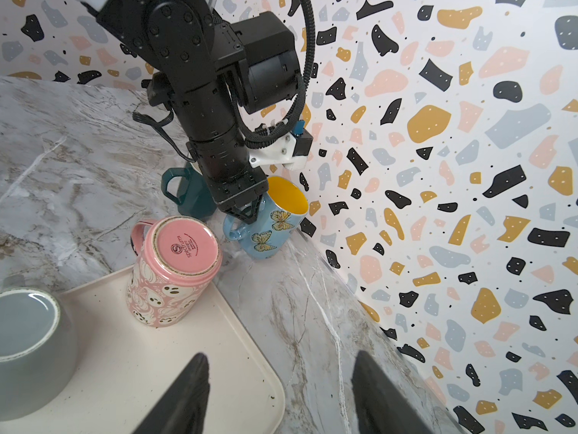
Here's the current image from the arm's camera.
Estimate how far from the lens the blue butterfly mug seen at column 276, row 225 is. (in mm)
About 393 mm
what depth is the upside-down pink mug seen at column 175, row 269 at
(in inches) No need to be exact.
About 10 in
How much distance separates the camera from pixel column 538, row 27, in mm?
About 369 mm
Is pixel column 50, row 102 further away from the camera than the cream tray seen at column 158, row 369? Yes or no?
Yes
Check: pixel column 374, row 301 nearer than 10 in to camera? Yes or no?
No
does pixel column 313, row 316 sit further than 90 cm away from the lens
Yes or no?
No
